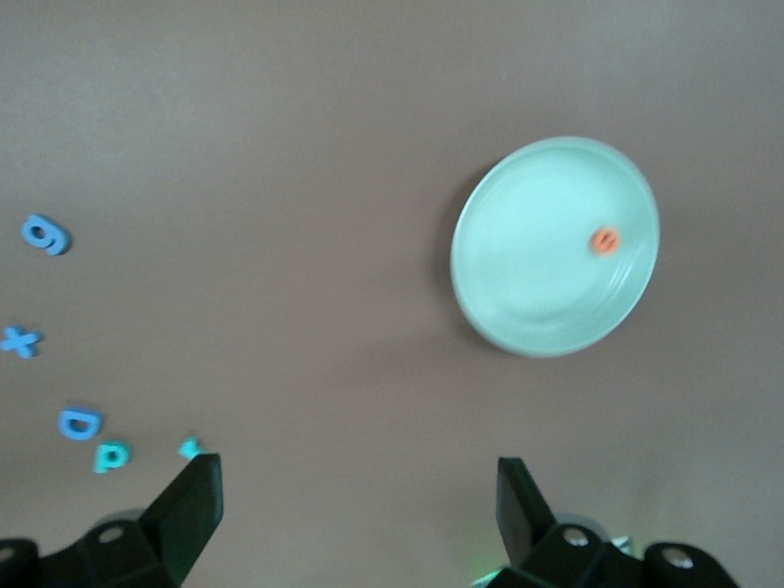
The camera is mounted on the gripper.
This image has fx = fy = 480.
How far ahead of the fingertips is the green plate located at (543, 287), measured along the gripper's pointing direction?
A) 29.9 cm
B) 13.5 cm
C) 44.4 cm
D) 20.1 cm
A

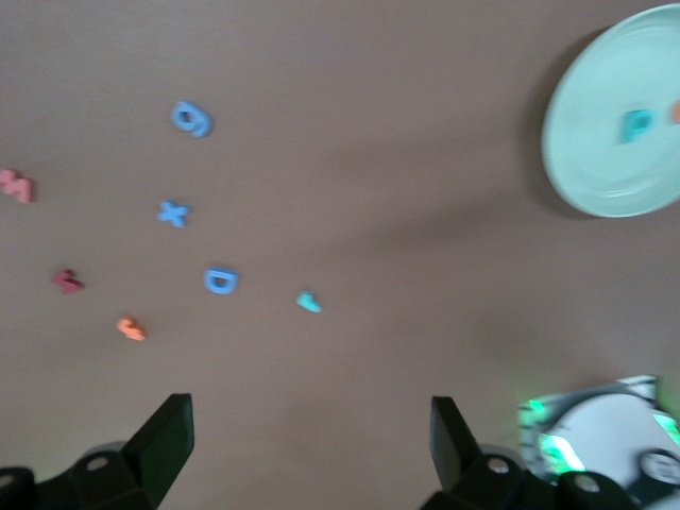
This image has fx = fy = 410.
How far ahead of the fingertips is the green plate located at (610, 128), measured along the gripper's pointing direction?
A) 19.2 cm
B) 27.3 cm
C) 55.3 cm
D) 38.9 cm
B

